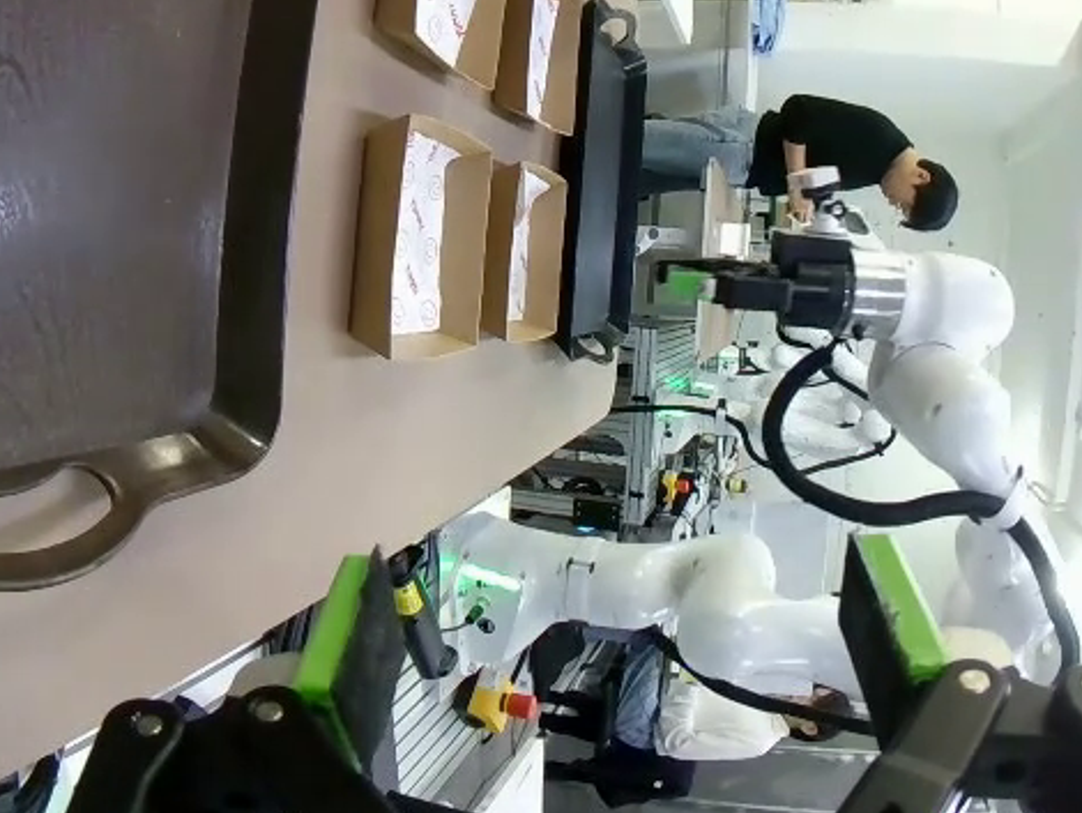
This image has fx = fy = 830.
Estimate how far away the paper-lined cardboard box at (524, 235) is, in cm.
72.7
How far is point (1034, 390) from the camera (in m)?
4.14
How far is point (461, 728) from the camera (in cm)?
101.9
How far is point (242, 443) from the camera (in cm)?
34.3
